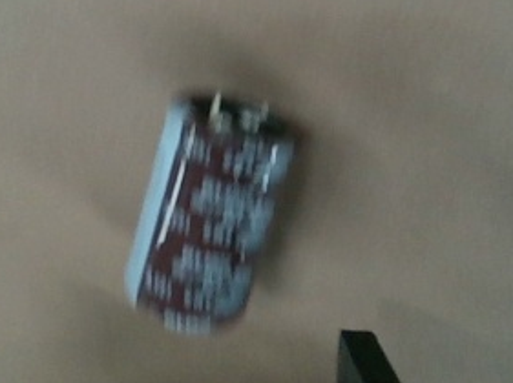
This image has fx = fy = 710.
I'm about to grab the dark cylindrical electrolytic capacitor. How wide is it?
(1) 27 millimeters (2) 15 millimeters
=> (1) 27 millimeters
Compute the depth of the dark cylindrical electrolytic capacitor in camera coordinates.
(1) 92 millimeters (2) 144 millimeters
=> (2) 144 millimeters
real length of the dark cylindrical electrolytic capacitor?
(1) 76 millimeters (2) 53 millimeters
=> (2) 53 millimeters
